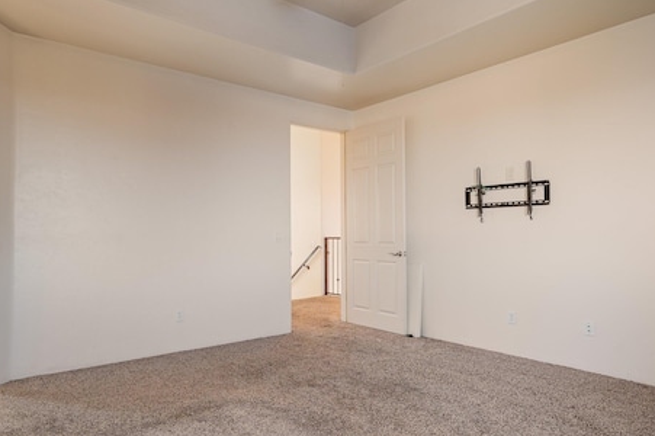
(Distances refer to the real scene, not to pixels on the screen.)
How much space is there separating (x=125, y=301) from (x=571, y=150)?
4.17m

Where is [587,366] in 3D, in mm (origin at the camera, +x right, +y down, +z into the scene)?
(2123, 1225, 3435)

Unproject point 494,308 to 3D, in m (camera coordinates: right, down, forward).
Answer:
(1.62, 0.89, 4.07)

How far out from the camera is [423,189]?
4.72m

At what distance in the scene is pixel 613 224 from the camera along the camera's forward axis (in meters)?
3.36

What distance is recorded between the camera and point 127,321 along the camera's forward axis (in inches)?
145

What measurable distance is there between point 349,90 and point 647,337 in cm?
355

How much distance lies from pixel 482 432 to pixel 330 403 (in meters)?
0.96

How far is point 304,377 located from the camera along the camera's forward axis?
10.8 feet

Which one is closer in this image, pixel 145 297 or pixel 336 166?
pixel 145 297

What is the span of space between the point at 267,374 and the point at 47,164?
254cm

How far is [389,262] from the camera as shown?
4855mm

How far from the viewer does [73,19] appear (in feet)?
9.88

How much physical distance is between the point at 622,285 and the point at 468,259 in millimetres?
1314

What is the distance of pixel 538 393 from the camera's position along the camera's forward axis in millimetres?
2982

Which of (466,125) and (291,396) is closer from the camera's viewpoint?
(291,396)

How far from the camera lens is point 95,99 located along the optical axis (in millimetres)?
3590

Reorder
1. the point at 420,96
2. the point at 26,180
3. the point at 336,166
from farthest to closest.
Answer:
the point at 336,166
the point at 420,96
the point at 26,180

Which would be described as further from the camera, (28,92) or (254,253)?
(254,253)

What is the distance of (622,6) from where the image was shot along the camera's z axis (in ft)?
10.0

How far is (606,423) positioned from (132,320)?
3697mm

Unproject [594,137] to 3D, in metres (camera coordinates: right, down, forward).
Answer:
(2.18, -0.66, 3.48)

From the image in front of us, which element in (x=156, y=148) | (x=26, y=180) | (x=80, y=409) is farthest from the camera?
(x=156, y=148)
